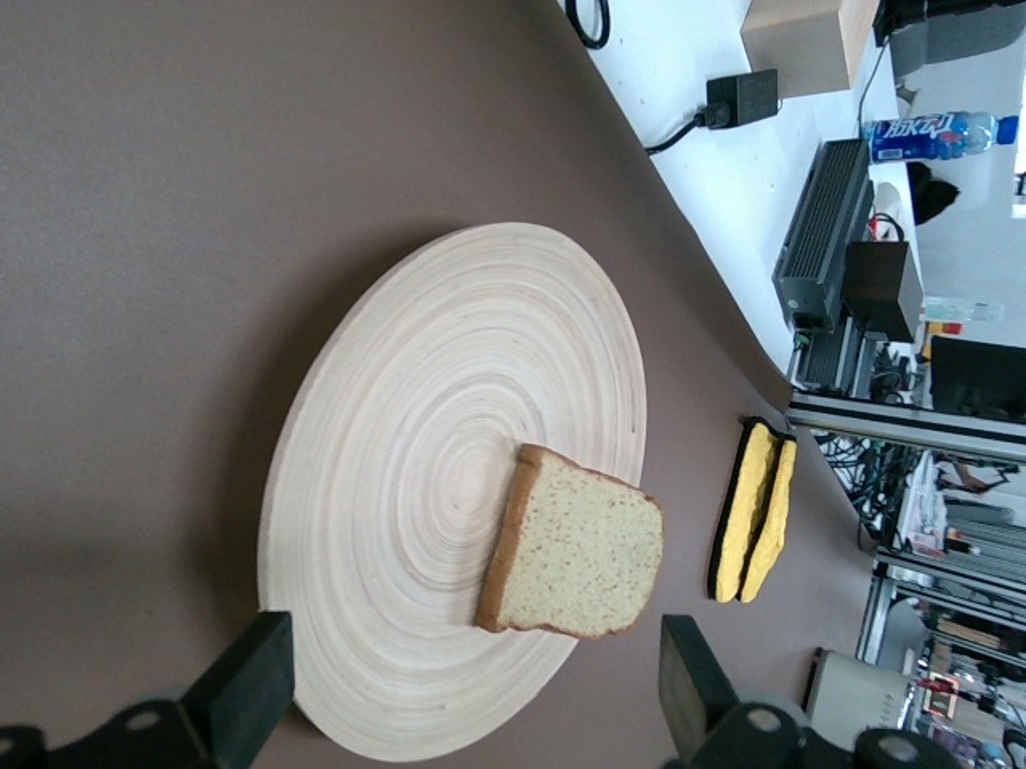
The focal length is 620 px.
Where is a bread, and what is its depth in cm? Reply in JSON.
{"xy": [579, 551], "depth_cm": 41.8}
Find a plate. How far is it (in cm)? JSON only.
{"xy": [492, 343], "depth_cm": 36.5}
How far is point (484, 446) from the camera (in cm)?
38.3
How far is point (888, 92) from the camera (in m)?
1.127
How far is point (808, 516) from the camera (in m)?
1.079
